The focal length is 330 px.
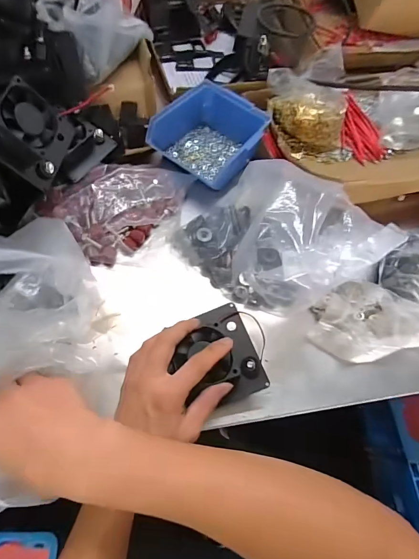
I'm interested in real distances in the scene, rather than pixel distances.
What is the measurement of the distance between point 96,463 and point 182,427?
3.24 inches

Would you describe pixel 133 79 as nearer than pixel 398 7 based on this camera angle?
Yes

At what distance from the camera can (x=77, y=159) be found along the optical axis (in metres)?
0.427

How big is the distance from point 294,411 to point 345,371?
0.080 meters

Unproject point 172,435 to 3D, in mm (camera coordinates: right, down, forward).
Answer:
(-33, 137, 283)

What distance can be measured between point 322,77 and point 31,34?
1.329 ft

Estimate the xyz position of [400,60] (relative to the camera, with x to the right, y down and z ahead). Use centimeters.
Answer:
(32.9, -38.0, 62.8)

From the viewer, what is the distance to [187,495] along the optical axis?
25.5 cm

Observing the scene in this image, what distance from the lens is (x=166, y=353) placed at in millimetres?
314

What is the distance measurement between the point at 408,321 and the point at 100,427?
0.348 metres

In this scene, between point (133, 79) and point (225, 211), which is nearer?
point (225, 211)

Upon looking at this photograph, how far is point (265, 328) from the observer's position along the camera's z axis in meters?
0.409

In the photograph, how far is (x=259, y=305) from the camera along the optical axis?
410 millimetres

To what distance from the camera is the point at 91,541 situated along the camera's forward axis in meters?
0.261

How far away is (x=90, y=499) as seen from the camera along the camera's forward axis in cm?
22.5

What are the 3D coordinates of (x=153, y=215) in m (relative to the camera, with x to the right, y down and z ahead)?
(-0.075, -0.084, 0.435)

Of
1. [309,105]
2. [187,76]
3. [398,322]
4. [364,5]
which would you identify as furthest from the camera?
[364,5]

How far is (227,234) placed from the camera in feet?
1.336

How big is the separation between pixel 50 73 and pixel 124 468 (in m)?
0.447

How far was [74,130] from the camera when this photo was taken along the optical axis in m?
0.417

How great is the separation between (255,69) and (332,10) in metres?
0.285

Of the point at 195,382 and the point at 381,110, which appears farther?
the point at 381,110

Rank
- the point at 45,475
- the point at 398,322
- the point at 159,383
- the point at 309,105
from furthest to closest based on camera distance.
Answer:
the point at 309,105
the point at 398,322
the point at 159,383
the point at 45,475
